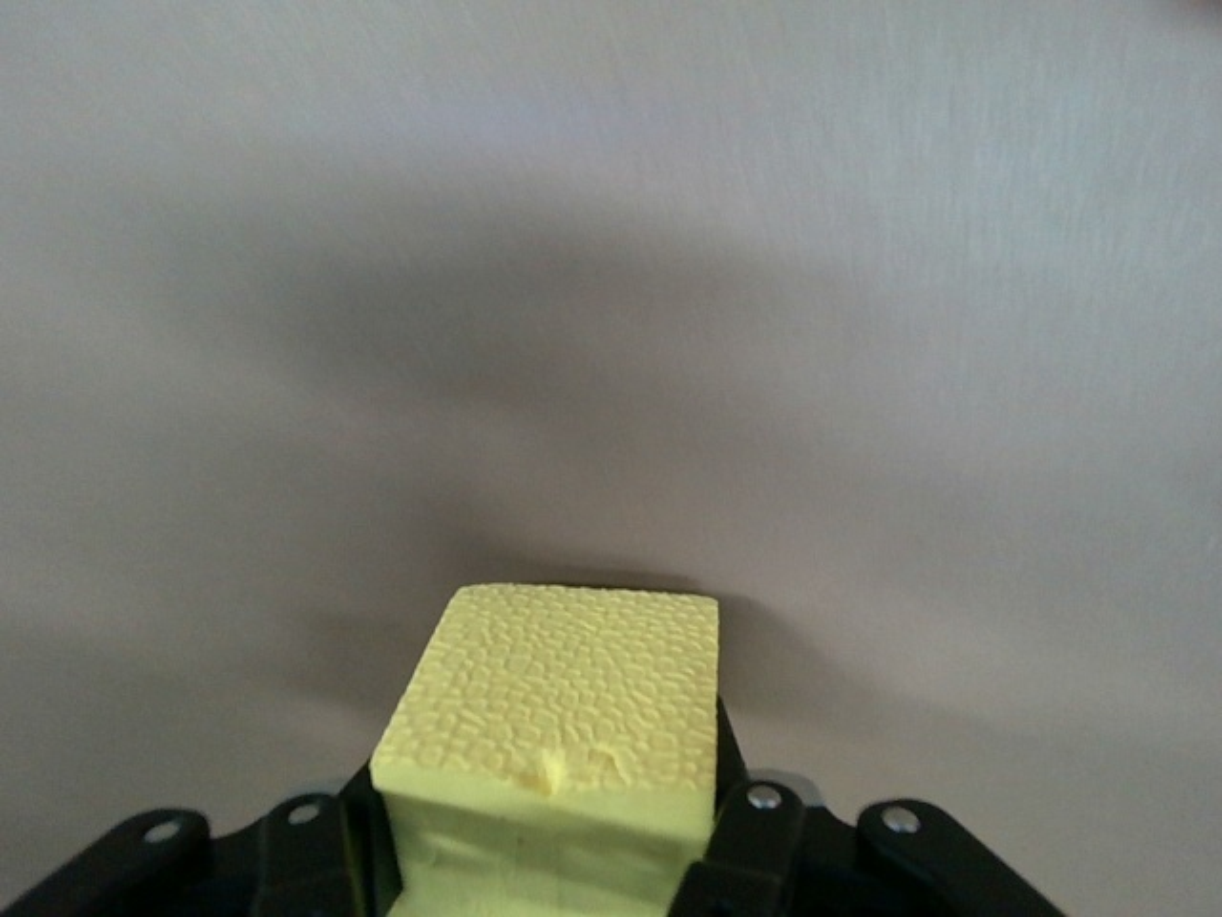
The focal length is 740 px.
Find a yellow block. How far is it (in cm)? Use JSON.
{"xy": [545, 763], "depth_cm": 11.5}
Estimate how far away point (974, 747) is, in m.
0.175
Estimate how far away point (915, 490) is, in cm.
15.9
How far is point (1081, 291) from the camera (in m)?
0.143
